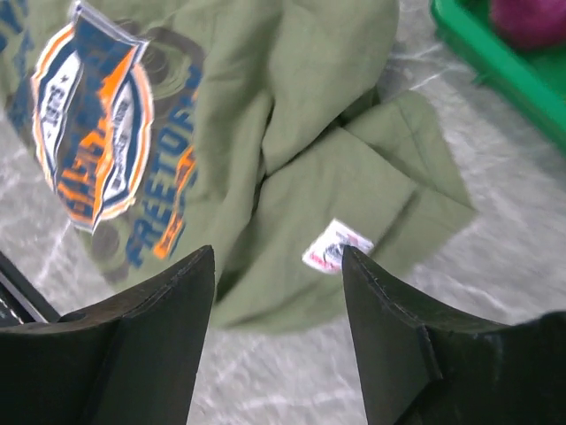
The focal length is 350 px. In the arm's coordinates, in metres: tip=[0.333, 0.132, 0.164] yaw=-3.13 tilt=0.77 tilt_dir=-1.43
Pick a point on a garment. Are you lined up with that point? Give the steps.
Garment: at (186, 124)
Spot straight below the gripper: (302, 219)
Gap right in the image ≈ -0.094 m
Gap up in the image ≈ 0.072 m
Image right, in the arm's axes = (cos(yaw), sin(yaw)) = (cos(-3.13), sin(-3.13)) = (-1.000, -0.012)
Image up, in the arm's axes = (-sin(yaw), cos(yaw)) = (0.012, -1.000)
Move = gap right × image right + gap up × image up = -0.094 × (-1.000, -0.012) + 0.072 × (0.012, -1.000) = (0.095, -0.071) m
Target = tip + move = (0.333, 0.132) + (0.095, -0.071) = (0.428, 0.061) m
Distance to move = √(0.095² + (-0.071)²) = 0.119 m
Lined up (within 0.02 m)? 0.119 ≥ 0.02, so no
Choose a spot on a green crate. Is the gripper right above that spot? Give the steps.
Green crate: at (529, 79)
Spot straight below the gripper: (302, 219)
Gap right in the image ≈ 0.137 m
Gap up in the image ≈ 0.090 m
Image right, in the arm's axes = (cos(yaw), sin(yaw)) = (cos(-3.13), sin(-3.13)) = (-1.000, -0.012)
Image up, in the arm's axes = (-sin(yaw), cos(yaw)) = (0.012, -1.000)
Move = gap right × image right + gap up × image up = 0.137 × (-1.000, -0.012) + 0.090 × (0.012, -1.000) = (-0.136, -0.092) m
Target = tip + move = (0.333, 0.132) + (-0.136, -0.092) = (0.197, 0.040) m
Distance to move = √((-0.136)² + (-0.092)²) = 0.164 m
Lined up (within 0.02 m)? 0.164 ≥ 0.02, so no
